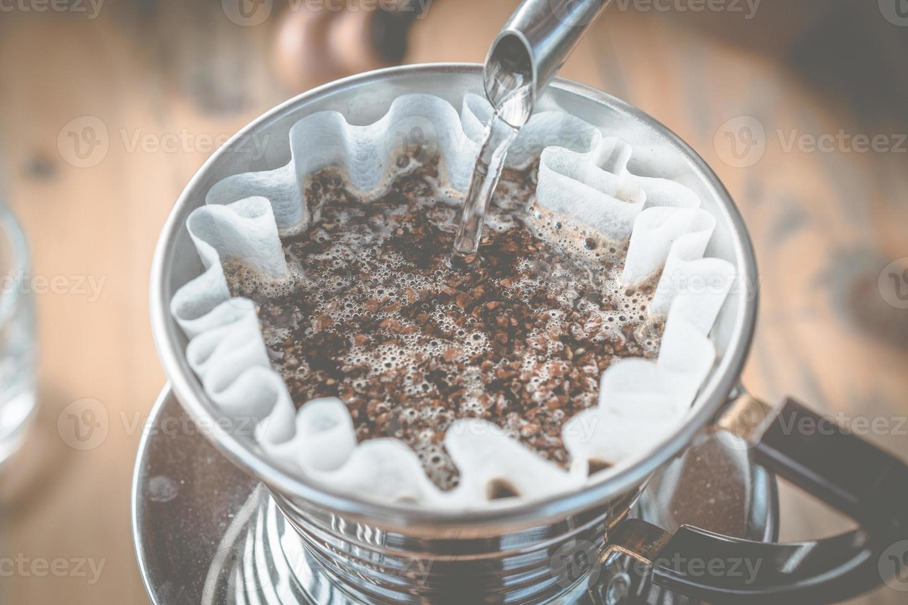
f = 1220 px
1. How wide must the gripper open to fit around the stainless steel rim in cm? Use a full sentence.
The stainless steel rim is approximately 10.7cm in width.
2. How far into the scene is the stainless steel rim, counting from the camera in cm? Use a full sentence.
Looking through the camera, the stainless steel rim is about 20.6cm away.
